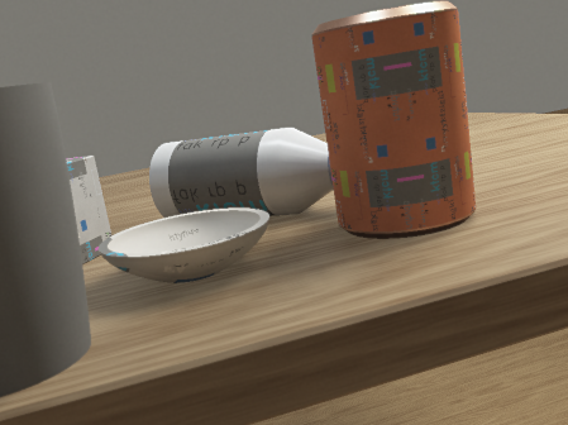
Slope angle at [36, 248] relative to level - 86 degrees
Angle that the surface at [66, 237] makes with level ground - 86 degrees
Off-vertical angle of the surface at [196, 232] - 47 degrees
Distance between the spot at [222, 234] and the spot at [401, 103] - 12 cm
